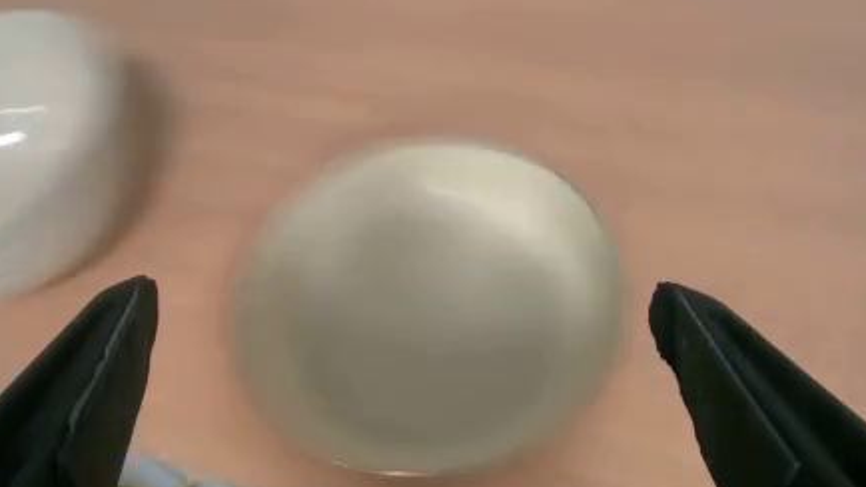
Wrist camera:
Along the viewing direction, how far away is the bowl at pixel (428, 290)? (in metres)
0.251 metres.
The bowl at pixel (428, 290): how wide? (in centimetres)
14.7 centimetres.
